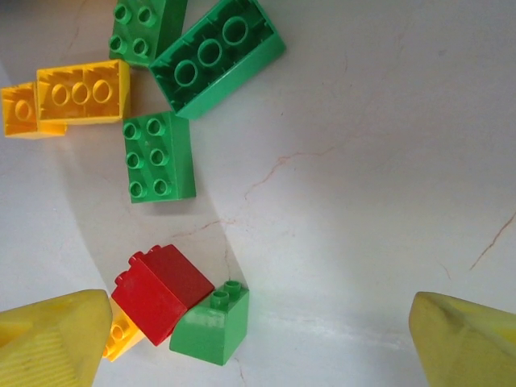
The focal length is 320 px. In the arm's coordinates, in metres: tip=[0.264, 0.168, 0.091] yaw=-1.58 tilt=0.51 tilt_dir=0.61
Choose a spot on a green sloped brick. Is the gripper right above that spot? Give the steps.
Green sloped brick: at (211, 322)
Where the gripper would land: (306, 249)
Gap right in the picture ≈ -0.041 m
Gap up in the picture ≈ -0.033 m
Picture right, in the arm's axes = (cos(yaw), sin(yaw)) = (cos(-1.58), sin(-1.58)) = (-0.009, -1.000)
Picture up, in the arm's axes = (-sin(yaw), cos(yaw)) = (1.000, -0.009)
Move = gap right · picture right + gap up · picture up = -0.041 · (-0.009, -1.000) + (-0.033) · (1.000, -0.009) = (-0.033, 0.041) m
Goal = tip + move = (0.264, 0.168) + (-0.033, 0.041) = (0.231, 0.209) m
Distance to move = √((-0.033)² + 0.041²) = 0.053 m
Lined up (within 0.02 m)? 0.053 ≥ 0.02, so no
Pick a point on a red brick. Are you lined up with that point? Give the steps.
Red brick: at (161, 290)
Where the gripper would land: (306, 249)
Gap right in the picture ≈ -0.069 m
Gap up in the picture ≈ -0.021 m
Picture right, in the arm's axes = (cos(yaw), sin(yaw)) = (cos(-1.58), sin(-1.58)) = (-0.009, -1.000)
Picture up, in the arm's axes = (-sin(yaw), cos(yaw)) = (1.000, -0.009)
Move = gap right · picture right + gap up · picture up = -0.069 · (-0.009, -1.000) + (-0.021) · (1.000, -0.009) = (-0.020, 0.069) m
Goal = tip + move = (0.264, 0.168) + (-0.020, 0.069) = (0.244, 0.237) m
Distance to move = √((-0.020)² + 0.069²) = 0.072 m
Lined up (within 0.02 m)? 0.072 ≥ 0.02, so no
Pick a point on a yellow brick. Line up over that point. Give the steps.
Yellow brick: at (81, 92)
Where the gripper would land: (306, 249)
Gap right in the picture ≈ -0.131 m
Gap up in the picture ≈ 0.087 m
Picture right, in the arm's axes = (cos(yaw), sin(yaw)) = (cos(-1.58), sin(-1.58)) = (-0.009, -1.000)
Picture up, in the arm's axes = (-sin(yaw), cos(yaw)) = (1.000, -0.009)
Move = gap right · picture right + gap up · picture up = -0.131 · (-0.009, -1.000) + 0.087 · (1.000, -0.009) = (0.088, 0.130) m
Goal = tip + move = (0.264, 0.168) + (0.088, 0.130) = (0.352, 0.298) m
Distance to move = √(0.088² + 0.130²) = 0.157 m
Lined up before the move (within 0.02 m)? 0.157 ≥ 0.02, so no
